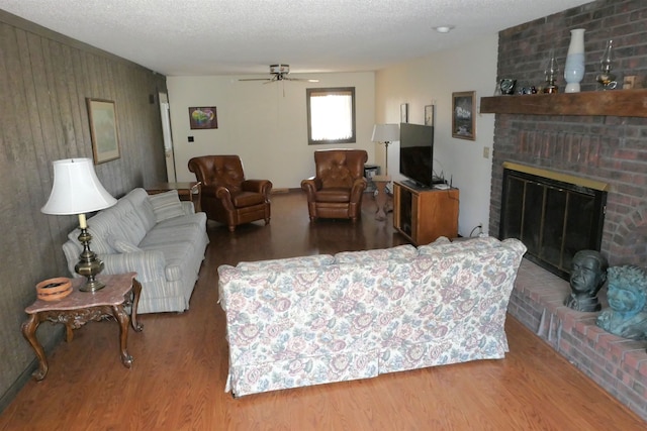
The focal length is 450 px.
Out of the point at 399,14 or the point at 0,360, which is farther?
the point at 399,14

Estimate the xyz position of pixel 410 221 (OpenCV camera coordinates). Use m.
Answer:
(1.04, 0.07, 5.35)

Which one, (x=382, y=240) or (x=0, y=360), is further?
(x=382, y=240)

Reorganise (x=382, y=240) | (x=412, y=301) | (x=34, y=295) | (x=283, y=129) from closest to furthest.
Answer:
1. (x=412, y=301)
2. (x=34, y=295)
3. (x=382, y=240)
4. (x=283, y=129)

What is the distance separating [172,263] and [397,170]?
4897 mm

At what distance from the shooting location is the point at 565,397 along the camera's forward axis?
99.7 inches

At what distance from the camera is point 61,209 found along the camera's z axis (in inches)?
107

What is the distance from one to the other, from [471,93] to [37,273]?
430cm

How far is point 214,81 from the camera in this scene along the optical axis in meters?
8.27

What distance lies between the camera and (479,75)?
471 centimetres

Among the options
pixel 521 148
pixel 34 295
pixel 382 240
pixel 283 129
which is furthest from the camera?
pixel 283 129

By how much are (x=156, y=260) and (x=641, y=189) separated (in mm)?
3369

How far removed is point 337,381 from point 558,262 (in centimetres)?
204

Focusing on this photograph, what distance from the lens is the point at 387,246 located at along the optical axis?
208 inches

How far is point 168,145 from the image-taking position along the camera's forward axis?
778cm

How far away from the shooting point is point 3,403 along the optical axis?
257 centimetres

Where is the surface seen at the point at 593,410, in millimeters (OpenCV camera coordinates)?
(1454, 1049, 2420)

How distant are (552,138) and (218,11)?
8.69 ft

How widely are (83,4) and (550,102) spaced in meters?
3.19

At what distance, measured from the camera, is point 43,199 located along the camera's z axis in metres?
3.20

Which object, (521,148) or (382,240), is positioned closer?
(521,148)

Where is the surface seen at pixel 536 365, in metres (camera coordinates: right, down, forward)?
(1.34, 0.95, 2.83)

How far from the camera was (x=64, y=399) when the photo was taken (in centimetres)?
265
